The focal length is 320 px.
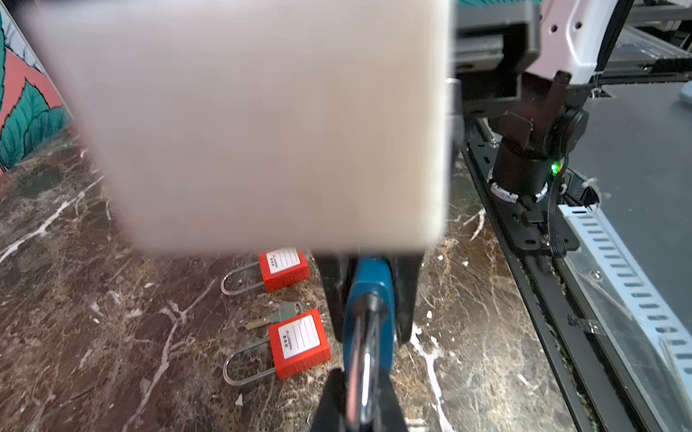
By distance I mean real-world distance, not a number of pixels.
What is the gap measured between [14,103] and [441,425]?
78.7 cm

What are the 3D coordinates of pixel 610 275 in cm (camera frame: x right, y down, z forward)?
(26.7, 5.6, 31.2)

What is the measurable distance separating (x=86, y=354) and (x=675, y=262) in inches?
22.72

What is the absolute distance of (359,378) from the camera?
7.8 centimetres

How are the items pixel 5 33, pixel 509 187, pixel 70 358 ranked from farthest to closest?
pixel 5 33, pixel 509 187, pixel 70 358

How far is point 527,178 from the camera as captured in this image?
36.1 centimetres

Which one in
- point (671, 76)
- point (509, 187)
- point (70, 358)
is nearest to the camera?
point (70, 358)

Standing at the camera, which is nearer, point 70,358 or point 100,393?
point 100,393

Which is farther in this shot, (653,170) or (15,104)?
(15,104)

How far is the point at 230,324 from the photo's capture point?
0.311m

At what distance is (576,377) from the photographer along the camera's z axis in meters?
0.258

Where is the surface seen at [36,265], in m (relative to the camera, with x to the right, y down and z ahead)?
(-0.348, 0.051, 0.377)

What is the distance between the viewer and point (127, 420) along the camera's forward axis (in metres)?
0.260

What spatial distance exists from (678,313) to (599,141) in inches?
11.16

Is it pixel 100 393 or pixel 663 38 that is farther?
pixel 663 38

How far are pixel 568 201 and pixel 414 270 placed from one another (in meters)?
0.382

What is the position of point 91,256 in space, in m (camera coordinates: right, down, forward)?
(-0.291, 0.043, 0.380)

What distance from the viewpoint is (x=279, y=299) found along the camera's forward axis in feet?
1.067

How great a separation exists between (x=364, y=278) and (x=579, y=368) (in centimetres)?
26.7

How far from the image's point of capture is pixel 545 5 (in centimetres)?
28.6

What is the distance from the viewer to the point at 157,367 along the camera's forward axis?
288 mm

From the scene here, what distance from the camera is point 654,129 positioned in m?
0.482

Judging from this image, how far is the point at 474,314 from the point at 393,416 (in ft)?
0.834
